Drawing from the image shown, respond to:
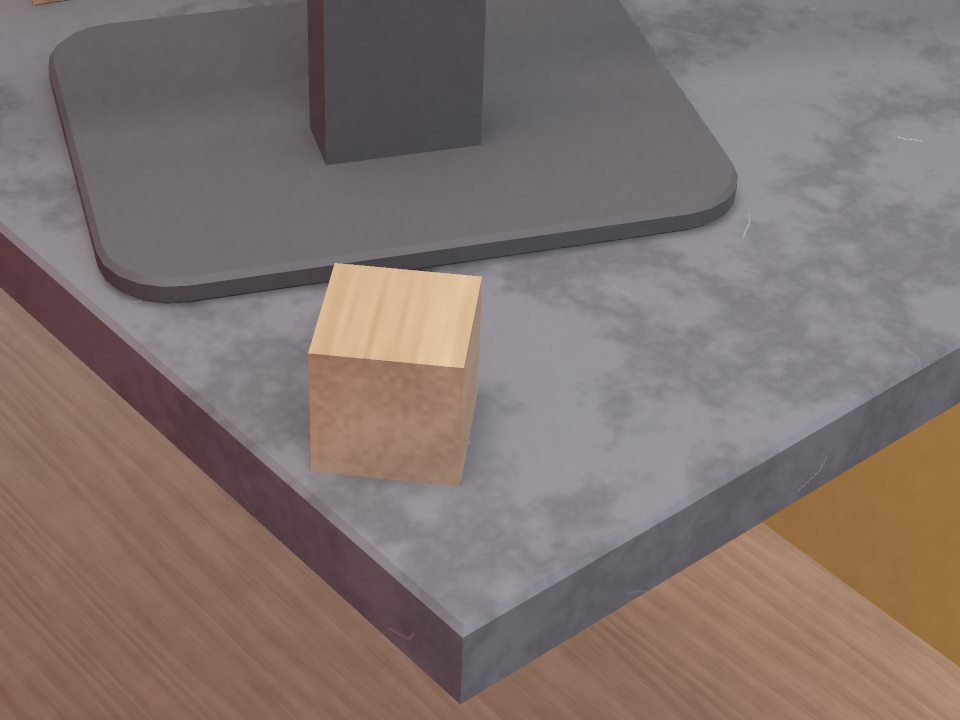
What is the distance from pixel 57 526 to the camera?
1.803 meters

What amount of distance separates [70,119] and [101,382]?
1222 mm

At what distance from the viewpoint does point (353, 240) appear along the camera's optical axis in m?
0.701

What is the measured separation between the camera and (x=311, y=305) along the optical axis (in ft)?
2.261

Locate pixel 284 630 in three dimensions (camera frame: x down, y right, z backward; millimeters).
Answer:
(215, -155, -1716)

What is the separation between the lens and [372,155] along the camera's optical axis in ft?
2.422

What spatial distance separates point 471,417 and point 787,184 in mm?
175

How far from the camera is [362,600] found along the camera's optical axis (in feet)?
2.021

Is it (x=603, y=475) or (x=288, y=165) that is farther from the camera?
(x=288, y=165)

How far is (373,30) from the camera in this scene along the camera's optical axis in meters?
0.708

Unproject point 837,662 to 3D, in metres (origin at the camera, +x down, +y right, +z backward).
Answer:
(0.239, 0.283, -1.706)

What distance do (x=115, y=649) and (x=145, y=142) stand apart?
1.012 m

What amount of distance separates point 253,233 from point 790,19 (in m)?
0.259

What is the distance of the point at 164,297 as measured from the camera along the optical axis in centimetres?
68.4

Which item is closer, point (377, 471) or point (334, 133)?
point (377, 471)

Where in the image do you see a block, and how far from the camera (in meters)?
(394, 374), 0.600 meters

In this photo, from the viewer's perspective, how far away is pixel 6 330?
201.1 cm
